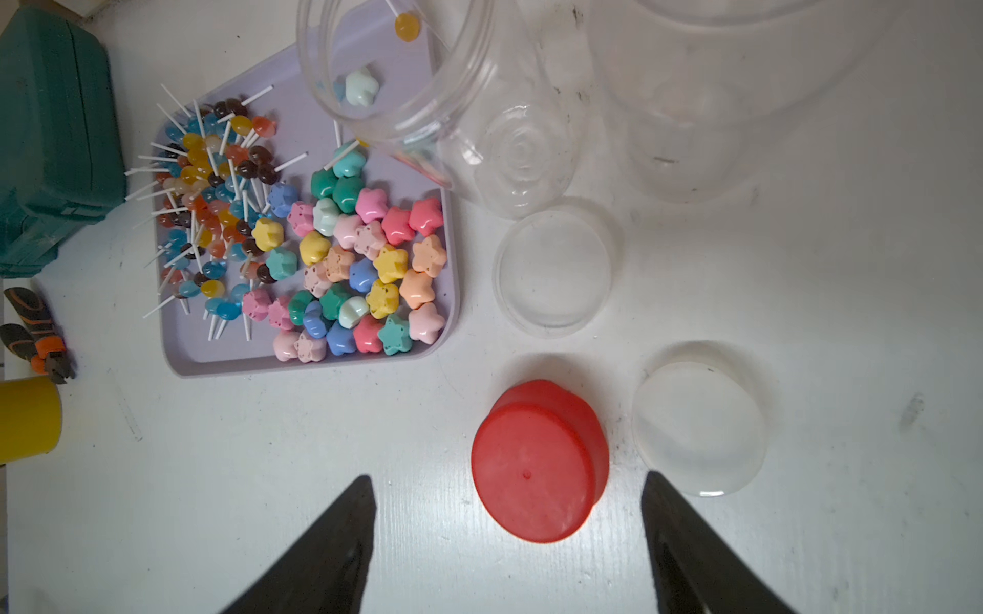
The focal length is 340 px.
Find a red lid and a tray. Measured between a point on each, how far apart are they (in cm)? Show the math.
Red lid: pixel (540, 480), depth ≈ 16.7 cm
Tray: pixel (196, 356), depth ≈ 31.1 cm
Difference in the image plane ≈ 29.7 cm
Depth difference = 31.1 - 16.7 = 14.4 cm
Distance = sqrt(difference in the image plane^2 + depth difference^2) = sqrt(29.7^2 + 14.4^2) = 33.0 cm
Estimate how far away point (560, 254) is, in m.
0.194
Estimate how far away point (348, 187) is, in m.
0.233
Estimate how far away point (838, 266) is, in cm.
15.0
